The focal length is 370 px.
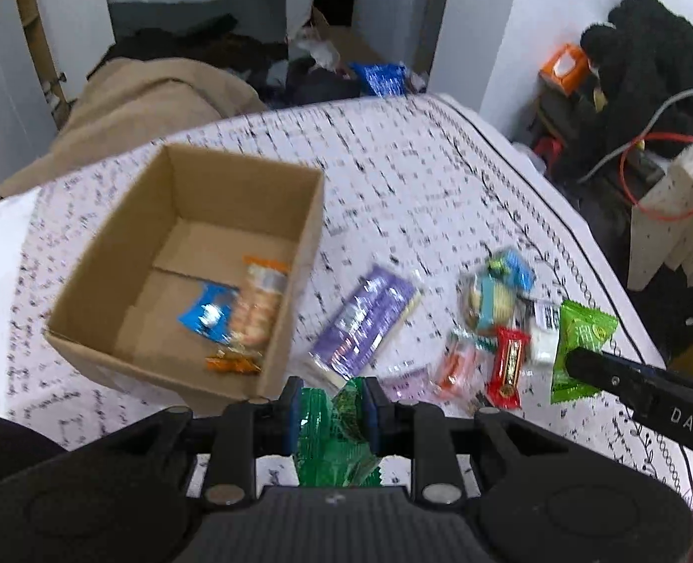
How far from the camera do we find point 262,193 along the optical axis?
0.332 m

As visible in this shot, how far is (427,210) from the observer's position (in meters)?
0.418

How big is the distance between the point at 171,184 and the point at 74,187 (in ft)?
0.706

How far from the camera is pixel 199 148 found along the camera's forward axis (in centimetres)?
30.4

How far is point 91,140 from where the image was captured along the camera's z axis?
520 mm

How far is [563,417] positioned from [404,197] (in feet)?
0.981

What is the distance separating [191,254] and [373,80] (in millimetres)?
1024

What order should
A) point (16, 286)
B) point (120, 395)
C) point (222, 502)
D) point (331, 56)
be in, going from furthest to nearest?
point (331, 56), point (16, 286), point (120, 395), point (222, 502)

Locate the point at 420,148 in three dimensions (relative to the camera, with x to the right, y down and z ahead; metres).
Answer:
(0.104, -0.185, 0.484)

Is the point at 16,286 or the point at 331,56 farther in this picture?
the point at 331,56

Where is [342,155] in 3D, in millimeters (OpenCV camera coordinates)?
(-4, -163, 460)

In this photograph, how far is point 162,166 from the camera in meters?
0.305

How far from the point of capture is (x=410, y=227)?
0.396 m

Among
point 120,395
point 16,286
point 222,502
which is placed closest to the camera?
point 222,502

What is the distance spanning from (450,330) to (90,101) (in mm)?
965

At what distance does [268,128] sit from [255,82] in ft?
3.255

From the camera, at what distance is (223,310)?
0.974ft

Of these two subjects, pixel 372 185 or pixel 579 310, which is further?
pixel 372 185

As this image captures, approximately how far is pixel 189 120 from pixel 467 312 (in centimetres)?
61.0

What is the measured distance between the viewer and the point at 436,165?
46.9 cm

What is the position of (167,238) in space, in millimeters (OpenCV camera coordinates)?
(-186, -46, 351)

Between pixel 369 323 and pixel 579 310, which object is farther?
pixel 369 323

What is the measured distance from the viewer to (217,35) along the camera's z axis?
4.356 ft
